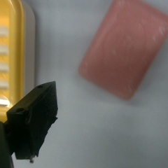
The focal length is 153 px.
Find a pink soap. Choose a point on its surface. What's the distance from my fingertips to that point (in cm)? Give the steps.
Where the fingertips would meet: at (111, 92), depth ≈ 11.2 cm
Pink soap: at (126, 47), depth ≈ 12.0 cm
Ahead = object depth − fingertip depth = 12.0 − 11.2 = 0.8 cm
Right of the fingertips ≈ 1.2 cm
Down from the fingertips ≈ -3.5 cm
Distance = √(ahead² + right² + down²) = √(0.8² + 1.2² + (-3.5)²) = 3.8 cm
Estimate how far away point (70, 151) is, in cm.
16.6
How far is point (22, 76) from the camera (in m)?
0.12
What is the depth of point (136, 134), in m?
0.16
